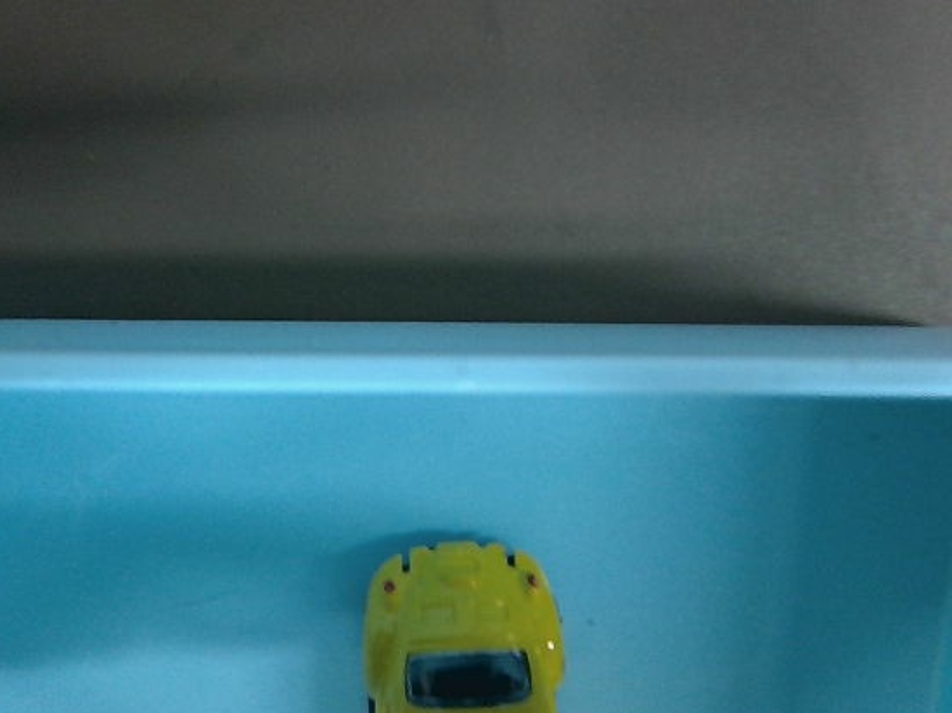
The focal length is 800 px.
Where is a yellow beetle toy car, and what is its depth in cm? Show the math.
Position in the image: (461, 629)
Edges: (366, 658), (563, 658)
Apparent size = 563 - 366 = 197 px
Physical size ≈ 4.5 cm
Depth = focal length * physical size / apparent size = 800 * 4.5 / 197 = 18.3 cm
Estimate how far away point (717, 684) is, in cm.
21.1
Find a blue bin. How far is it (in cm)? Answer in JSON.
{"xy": [118, 532], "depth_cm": 20.4}
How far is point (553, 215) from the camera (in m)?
0.19
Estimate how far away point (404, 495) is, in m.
0.20
